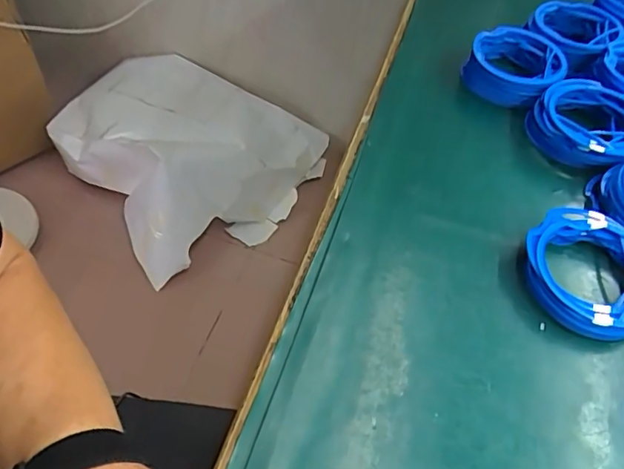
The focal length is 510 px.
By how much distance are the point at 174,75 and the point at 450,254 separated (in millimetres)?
1159

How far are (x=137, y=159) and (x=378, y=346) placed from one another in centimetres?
102.5

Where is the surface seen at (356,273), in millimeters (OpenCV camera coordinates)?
(33, 29, 380)

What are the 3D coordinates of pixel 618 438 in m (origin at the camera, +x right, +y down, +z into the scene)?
(0.198, 0.132, 0.330)

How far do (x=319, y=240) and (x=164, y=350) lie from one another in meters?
0.891

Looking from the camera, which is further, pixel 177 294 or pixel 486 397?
pixel 177 294

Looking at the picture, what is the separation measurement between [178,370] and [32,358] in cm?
89.4

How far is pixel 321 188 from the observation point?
142.0 cm

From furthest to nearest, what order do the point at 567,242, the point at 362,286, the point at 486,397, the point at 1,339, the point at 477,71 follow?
the point at 477,71 → the point at 567,242 → the point at 362,286 → the point at 486,397 → the point at 1,339

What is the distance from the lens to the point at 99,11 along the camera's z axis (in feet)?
4.841

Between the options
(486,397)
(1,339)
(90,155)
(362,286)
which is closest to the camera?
(1,339)

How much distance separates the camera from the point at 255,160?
1314 mm

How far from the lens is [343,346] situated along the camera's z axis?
1.143ft

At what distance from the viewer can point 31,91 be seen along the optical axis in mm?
1250

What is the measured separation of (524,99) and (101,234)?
1120 millimetres

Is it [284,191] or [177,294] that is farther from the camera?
[284,191]

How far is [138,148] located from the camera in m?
1.217

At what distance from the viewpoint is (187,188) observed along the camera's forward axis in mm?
1207

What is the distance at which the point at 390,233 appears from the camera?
0.407m

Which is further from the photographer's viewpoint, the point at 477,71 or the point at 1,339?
the point at 477,71

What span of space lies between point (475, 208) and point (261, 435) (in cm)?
25.4

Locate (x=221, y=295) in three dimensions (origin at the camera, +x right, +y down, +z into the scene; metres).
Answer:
(-0.208, 0.141, 1.181)

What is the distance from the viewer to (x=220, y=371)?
3.669ft
